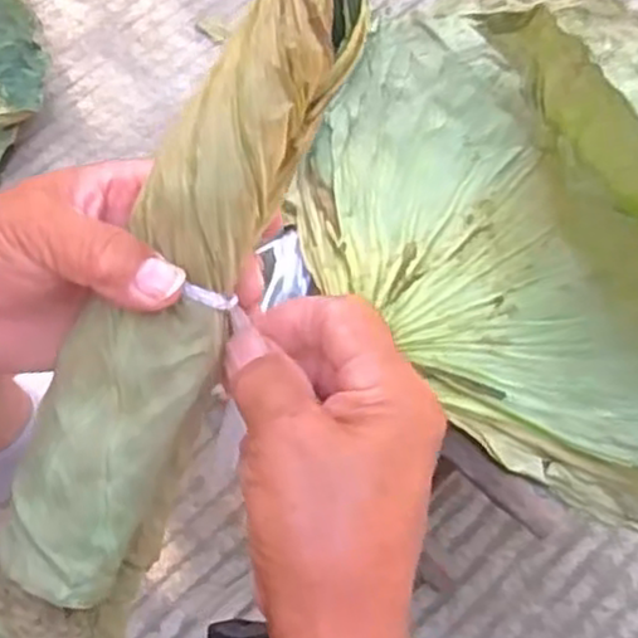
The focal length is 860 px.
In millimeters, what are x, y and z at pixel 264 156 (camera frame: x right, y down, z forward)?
(-21, -58, 313)

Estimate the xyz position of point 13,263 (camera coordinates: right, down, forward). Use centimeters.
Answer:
(-12.2, -2.2, 32.8)

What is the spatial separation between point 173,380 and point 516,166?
1.323 feet

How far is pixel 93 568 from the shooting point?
13.88 inches

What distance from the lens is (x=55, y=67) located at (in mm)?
1018

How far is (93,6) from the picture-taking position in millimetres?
1052

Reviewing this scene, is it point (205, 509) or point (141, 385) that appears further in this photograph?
point (205, 509)

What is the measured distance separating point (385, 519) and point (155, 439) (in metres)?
0.099

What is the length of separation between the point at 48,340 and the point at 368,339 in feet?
0.455

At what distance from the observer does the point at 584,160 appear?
0.588m

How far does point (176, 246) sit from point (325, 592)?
5.45 inches

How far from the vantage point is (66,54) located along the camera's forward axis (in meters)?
1.022

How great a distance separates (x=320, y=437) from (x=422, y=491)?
3.9cm

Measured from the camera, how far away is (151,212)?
337mm

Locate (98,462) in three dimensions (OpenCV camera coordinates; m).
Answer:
(-0.091, 0.059, 0.345)

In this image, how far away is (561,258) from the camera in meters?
0.661

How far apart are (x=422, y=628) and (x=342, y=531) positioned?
57.6 centimetres

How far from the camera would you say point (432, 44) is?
26.93 inches

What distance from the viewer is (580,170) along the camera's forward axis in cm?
59.9
